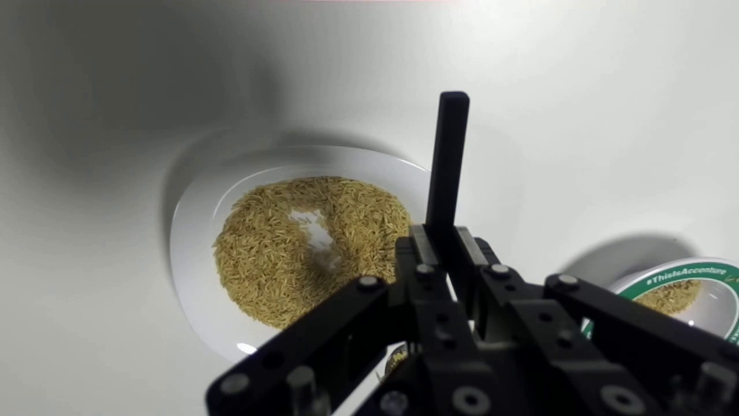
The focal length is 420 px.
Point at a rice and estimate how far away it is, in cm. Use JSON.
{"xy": [265, 260], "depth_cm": 32.8}
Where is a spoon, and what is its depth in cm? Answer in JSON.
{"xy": [450, 156], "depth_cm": 15.8}
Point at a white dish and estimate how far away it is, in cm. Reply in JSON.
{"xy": [193, 271], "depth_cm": 31.8}
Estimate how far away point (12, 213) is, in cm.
30.2
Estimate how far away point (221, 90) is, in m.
0.28
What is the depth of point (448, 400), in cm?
7.4
